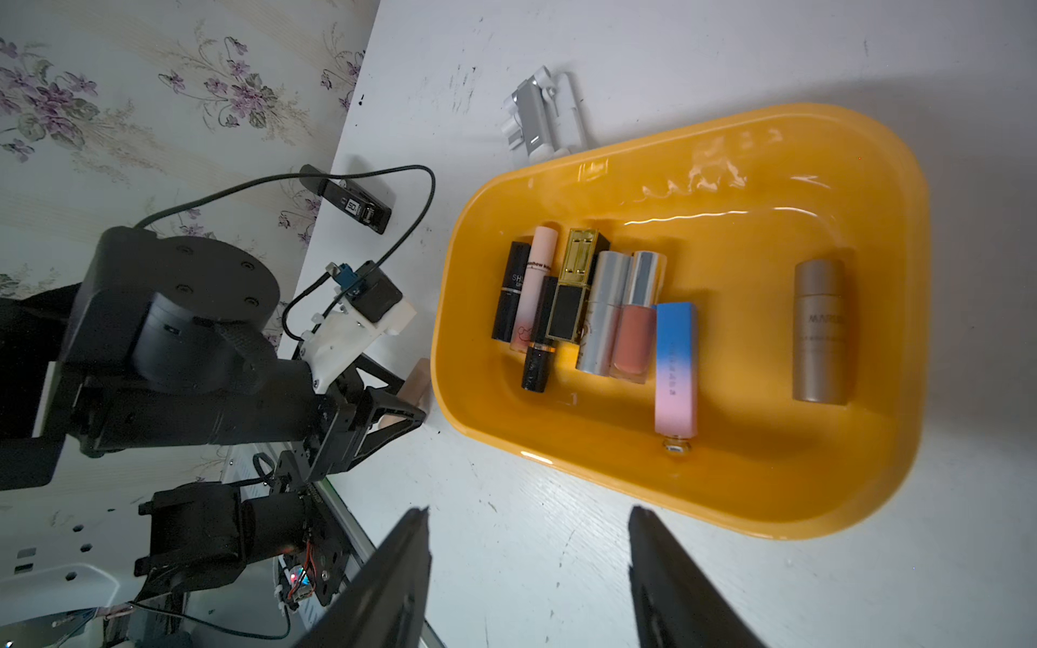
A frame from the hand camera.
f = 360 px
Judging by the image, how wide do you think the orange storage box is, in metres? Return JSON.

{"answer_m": 0.17}

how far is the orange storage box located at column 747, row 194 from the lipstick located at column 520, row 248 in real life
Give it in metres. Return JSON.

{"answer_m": 0.15}

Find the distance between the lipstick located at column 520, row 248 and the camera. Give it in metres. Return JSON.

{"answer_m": 0.29}

